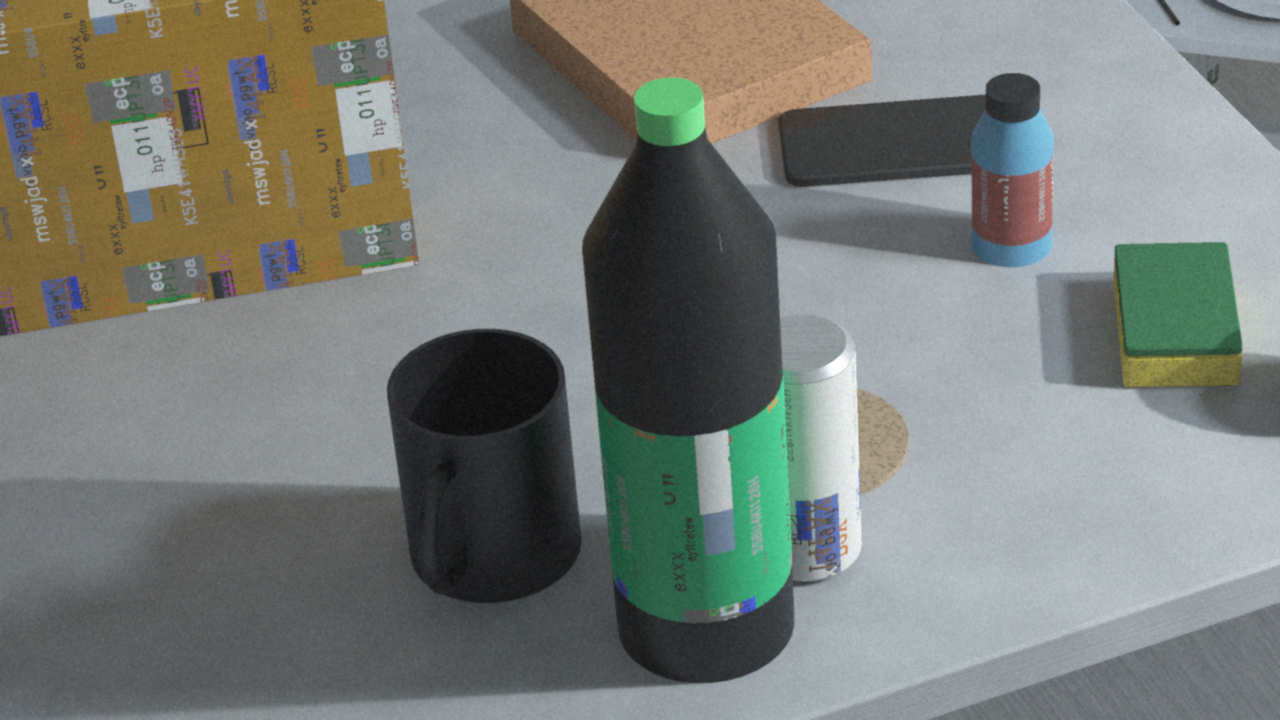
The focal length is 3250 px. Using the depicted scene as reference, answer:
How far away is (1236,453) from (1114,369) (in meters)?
0.093

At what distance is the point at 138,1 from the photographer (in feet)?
5.694

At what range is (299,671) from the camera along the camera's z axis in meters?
1.601

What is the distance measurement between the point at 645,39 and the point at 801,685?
0.546 m

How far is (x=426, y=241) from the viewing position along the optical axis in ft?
6.171

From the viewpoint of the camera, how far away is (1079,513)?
5.433 ft

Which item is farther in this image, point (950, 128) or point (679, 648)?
point (950, 128)

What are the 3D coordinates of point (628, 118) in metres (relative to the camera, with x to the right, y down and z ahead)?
(-0.007, -0.144, 1.945)

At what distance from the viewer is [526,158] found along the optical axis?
1.941 m

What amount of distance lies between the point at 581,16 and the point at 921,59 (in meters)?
0.211

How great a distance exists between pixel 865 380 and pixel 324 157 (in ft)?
1.069

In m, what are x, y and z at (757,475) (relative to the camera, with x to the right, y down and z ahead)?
(0.055, 0.054, 1.509)

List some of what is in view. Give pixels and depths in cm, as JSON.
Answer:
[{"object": "mug", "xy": [486, 486], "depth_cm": 158.5}, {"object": "sponge", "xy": [1177, 315], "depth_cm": 173.5}]

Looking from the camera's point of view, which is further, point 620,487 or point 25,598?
point 25,598

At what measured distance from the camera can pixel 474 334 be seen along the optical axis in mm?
1634

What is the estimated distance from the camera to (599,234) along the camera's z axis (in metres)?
1.452

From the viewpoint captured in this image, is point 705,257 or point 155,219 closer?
point 705,257

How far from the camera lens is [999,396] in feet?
5.691
